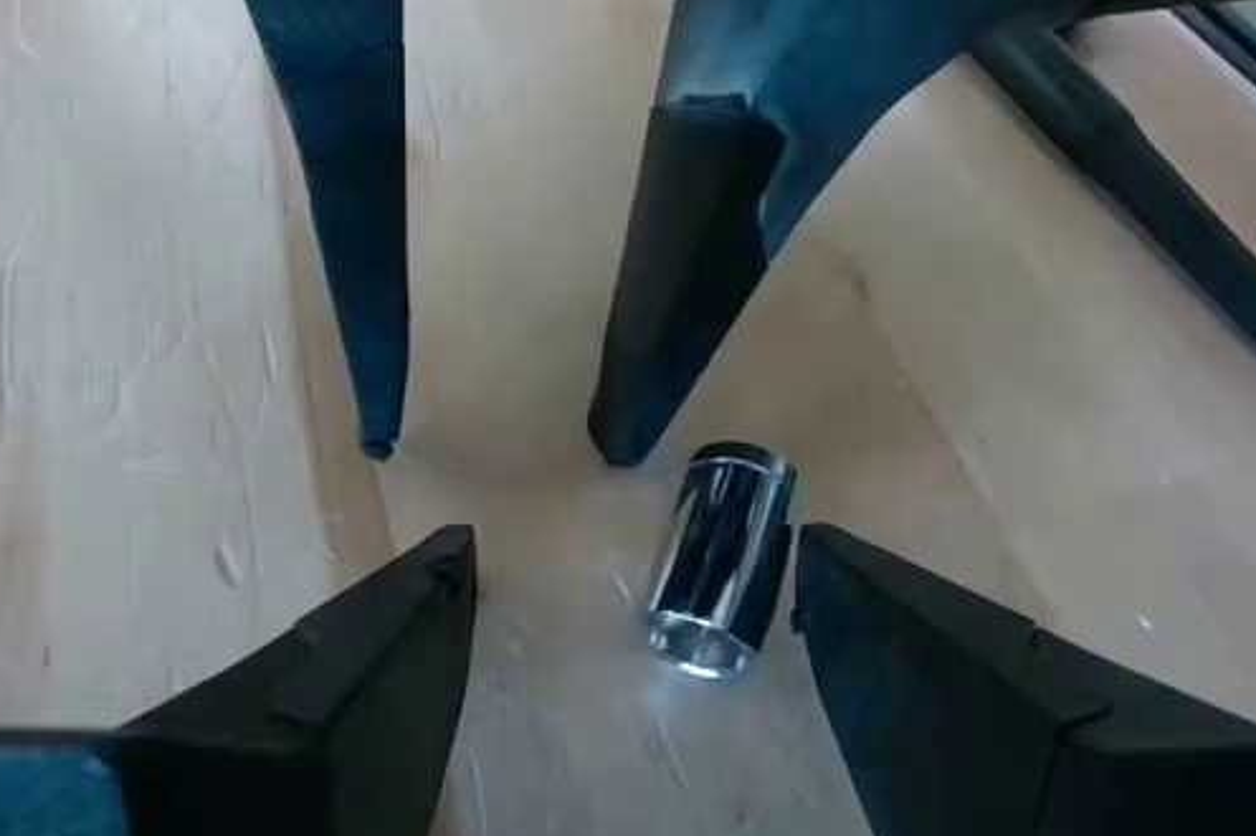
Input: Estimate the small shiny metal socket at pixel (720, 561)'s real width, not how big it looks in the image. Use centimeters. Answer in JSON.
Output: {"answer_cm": 1.5}
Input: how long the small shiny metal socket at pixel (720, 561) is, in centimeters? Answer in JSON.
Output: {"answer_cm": 3.1}
